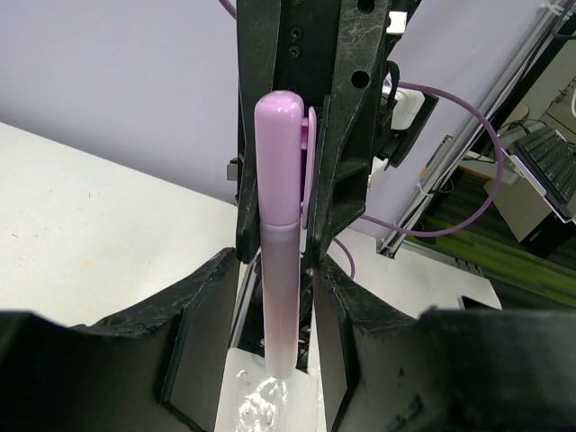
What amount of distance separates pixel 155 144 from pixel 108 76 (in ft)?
0.524

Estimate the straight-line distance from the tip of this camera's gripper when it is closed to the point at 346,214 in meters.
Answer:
0.046

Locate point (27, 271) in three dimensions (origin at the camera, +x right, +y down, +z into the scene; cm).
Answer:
(-38.9, 7.8, 52.1)

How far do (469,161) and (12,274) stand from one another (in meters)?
0.845

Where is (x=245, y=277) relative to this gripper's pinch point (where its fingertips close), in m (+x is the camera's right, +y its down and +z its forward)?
(-0.073, 0.091, 0.505)

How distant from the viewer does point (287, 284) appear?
0.458 ft

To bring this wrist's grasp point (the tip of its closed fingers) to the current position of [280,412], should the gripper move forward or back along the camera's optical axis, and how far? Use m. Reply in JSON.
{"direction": "forward", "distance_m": 0.339}

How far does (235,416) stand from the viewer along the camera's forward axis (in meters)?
0.464

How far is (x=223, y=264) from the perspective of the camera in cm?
12.3

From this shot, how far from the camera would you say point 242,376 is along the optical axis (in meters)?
0.508

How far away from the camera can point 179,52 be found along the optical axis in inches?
26.11

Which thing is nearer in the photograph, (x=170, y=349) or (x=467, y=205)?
(x=170, y=349)

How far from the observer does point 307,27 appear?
0.164 m

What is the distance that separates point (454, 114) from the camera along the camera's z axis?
670 mm

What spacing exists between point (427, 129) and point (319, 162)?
2.111ft

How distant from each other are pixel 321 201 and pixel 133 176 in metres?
0.731

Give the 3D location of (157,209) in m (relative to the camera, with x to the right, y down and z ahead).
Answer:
(-0.264, -0.020, 0.712)

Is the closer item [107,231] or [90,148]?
[107,231]

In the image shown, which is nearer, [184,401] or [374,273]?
[184,401]

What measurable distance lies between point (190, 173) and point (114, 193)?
17.4 centimetres

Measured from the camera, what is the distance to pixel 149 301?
3.55 inches

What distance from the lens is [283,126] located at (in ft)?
0.351

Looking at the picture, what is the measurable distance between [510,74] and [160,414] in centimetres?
71.5

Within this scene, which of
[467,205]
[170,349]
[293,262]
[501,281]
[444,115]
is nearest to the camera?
[170,349]

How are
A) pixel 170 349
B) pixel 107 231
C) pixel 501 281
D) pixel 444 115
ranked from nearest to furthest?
1. pixel 170 349
2. pixel 107 231
3. pixel 444 115
4. pixel 501 281

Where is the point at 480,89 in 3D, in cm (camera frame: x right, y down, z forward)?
(34.3, -23.2, 62.5)

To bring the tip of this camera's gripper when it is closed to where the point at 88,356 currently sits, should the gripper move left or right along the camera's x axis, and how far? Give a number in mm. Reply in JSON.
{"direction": "left", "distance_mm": 20}
